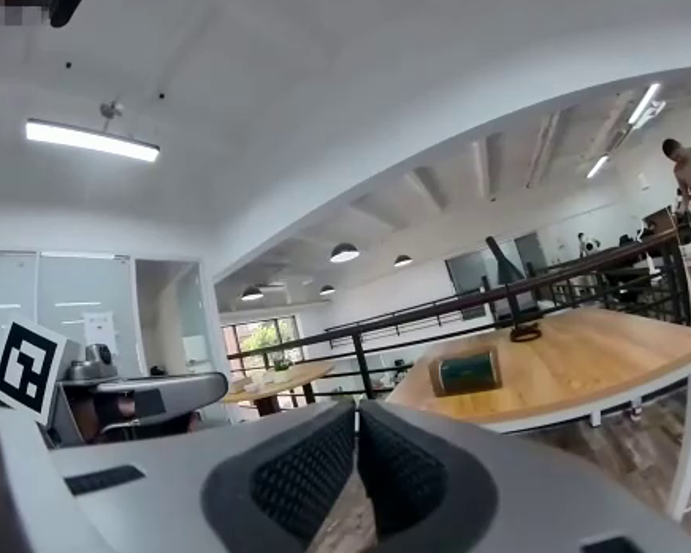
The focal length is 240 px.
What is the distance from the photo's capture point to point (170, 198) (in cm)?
307.7

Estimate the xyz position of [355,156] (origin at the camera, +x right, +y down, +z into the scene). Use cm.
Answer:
(8.9, -109.9, 206.9)

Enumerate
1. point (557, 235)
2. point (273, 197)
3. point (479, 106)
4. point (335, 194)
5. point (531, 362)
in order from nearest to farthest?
point (531, 362) < point (479, 106) < point (335, 194) < point (273, 197) < point (557, 235)

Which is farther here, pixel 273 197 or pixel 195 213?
pixel 195 213

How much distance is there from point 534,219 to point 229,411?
25.739 feet

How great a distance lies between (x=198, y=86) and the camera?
196.2 centimetres

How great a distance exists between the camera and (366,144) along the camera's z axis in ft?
6.599

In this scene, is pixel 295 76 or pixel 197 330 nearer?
pixel 295 76

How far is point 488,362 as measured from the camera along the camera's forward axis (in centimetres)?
62.7

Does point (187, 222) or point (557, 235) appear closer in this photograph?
point (187, 222)

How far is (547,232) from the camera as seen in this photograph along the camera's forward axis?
5.178 m

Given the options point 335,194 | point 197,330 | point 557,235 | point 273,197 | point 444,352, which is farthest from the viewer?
point 557,235

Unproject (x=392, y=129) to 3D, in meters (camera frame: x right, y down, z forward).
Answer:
(0.396, -1.276, 1.881)

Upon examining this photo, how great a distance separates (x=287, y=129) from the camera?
2568mm

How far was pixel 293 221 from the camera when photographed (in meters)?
2.434

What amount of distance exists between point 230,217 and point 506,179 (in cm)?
605.7

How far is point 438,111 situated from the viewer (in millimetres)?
1658

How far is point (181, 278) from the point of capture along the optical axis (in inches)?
137.78

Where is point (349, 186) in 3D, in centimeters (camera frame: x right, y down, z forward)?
(3.3, -80.4, 207.1)

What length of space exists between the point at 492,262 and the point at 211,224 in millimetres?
6959

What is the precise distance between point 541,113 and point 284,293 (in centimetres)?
629.4

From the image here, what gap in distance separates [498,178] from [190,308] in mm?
6799

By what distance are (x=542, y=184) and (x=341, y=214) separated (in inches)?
216.91
